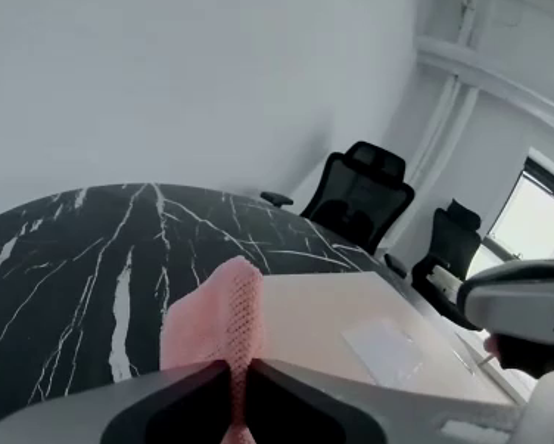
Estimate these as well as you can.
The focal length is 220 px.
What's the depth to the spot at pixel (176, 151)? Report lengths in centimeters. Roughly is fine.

Around 66 cm.

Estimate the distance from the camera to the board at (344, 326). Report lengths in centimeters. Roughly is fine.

The board at (344, 326) sits about 17 cm away.

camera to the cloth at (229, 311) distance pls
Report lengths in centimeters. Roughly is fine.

I'd estimate 10 cm.

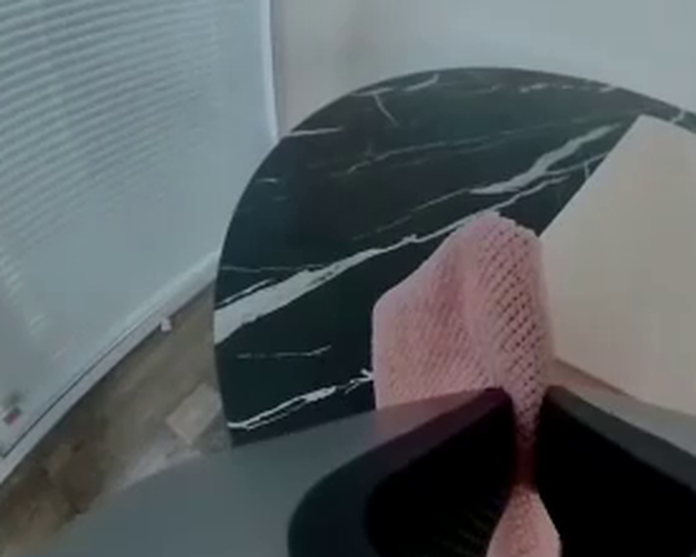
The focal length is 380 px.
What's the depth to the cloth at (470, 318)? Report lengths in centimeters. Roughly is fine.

Around 11 cm.

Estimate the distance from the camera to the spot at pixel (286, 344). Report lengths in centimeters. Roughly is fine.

The spot at pixel (286, 344) sits about 21 cm away.

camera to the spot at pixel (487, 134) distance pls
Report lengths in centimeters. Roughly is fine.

I'd estimate 36 cm.

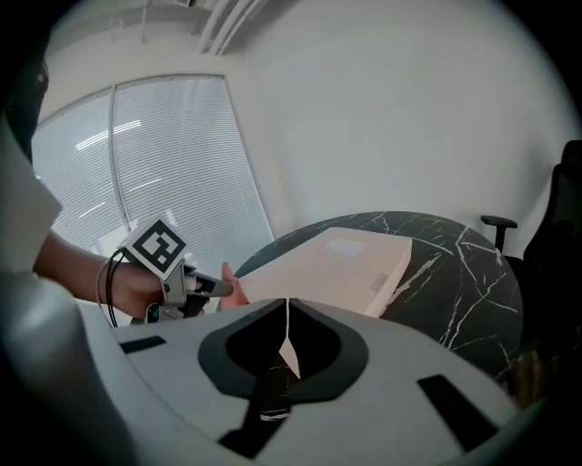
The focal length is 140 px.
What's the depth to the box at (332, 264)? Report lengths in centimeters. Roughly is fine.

Around 25 cm.

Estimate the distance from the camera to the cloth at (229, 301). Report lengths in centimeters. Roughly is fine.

The cloth at (229, 301) sits about 24 cm away.

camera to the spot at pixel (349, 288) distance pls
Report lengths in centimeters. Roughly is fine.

I'd estimate 18 cm.

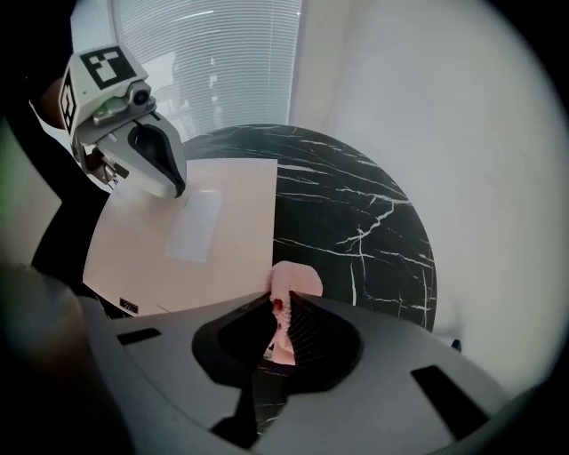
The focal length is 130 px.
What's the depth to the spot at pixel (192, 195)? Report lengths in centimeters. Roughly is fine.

Around 16 cm.

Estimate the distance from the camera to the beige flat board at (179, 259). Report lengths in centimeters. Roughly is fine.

The beige flat board at (179, 259) sits about 12 cm away.

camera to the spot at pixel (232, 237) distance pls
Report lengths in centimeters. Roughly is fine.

I'd estimate 14 cm.

